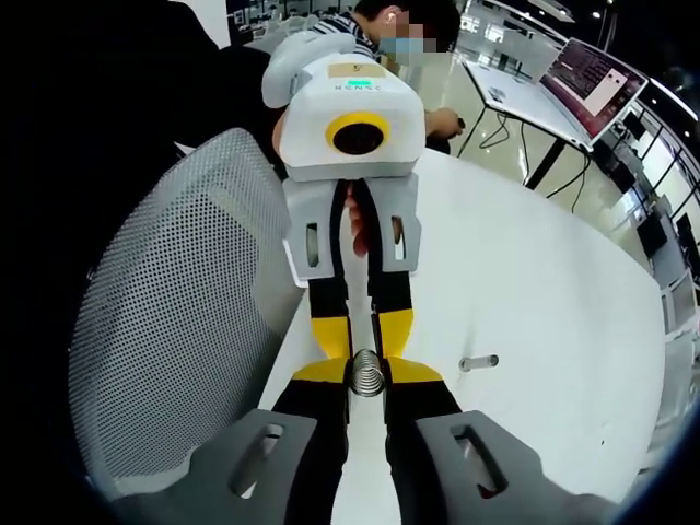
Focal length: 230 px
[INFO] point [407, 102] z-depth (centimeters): 8
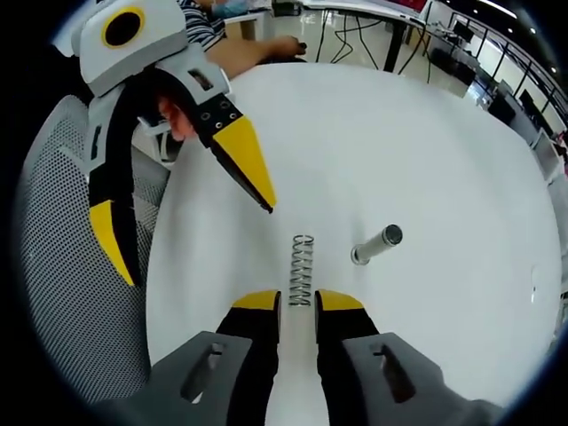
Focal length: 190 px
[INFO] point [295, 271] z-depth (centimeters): 14
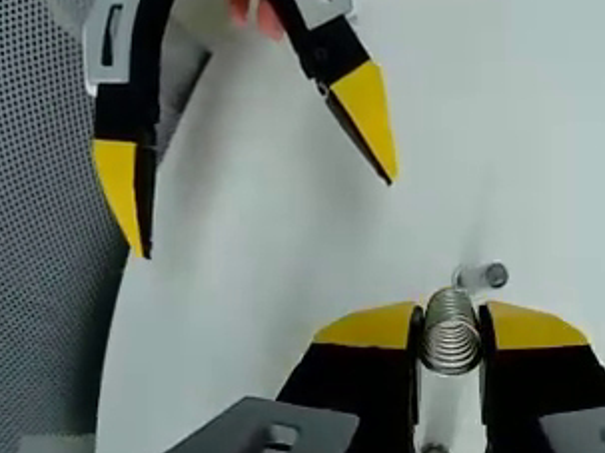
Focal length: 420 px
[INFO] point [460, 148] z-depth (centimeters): 23
